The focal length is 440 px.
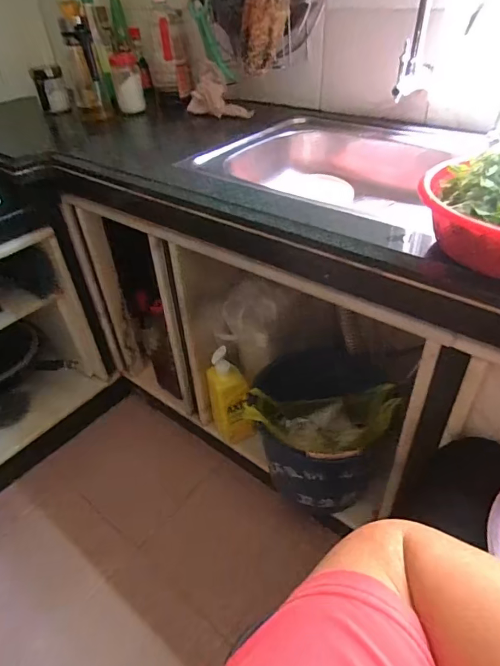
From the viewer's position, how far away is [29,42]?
124.0 centimetres

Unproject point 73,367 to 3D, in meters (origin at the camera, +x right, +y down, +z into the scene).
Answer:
(-0.551, 0.107, 1.358)

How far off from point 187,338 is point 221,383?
0.464 feet

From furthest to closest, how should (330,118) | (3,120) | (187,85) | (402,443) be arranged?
1. (3,120)
2. (187,85)
3. (330,118)
4. (402,443)

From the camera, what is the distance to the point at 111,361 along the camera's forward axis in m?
1.318

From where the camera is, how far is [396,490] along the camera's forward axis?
762mm

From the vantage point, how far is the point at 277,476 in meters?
1.034

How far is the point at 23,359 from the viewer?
1310 millimetres

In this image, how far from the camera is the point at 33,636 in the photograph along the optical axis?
110.2 cm

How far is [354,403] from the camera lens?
102.6 centimetres

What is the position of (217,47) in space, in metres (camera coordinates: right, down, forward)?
(-0.073, -0.647, 0.987)

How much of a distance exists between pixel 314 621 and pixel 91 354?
1228 millimetres

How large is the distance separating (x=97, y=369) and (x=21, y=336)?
0.241 meters

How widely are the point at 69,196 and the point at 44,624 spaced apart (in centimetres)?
108.2

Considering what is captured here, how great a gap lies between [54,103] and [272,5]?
2.024 feet

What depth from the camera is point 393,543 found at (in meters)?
0.215

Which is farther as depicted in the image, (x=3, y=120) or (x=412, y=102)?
(x=3, y=120)

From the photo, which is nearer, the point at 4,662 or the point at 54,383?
the point at 4,662

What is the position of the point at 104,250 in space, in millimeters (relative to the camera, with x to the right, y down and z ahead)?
(-367, -209, 1095)

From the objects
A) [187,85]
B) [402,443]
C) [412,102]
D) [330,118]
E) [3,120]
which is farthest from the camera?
[3,120]

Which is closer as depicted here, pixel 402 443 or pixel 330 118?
pixel 402 443

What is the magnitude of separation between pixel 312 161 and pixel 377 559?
2.907 ft

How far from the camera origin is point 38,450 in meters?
1.330
